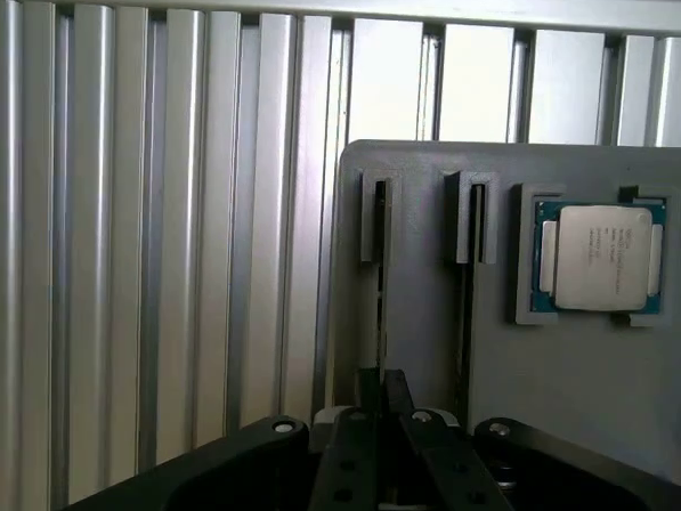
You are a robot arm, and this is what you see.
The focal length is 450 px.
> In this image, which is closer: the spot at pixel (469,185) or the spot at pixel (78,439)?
the spot at pixel (469,185)
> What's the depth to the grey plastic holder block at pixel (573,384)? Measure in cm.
~19.4 cm
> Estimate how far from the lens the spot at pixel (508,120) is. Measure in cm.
~19.6 cm
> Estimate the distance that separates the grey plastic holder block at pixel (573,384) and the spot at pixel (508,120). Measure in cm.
~11.9 cm
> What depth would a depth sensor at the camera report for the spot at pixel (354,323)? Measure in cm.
~19.5 cm
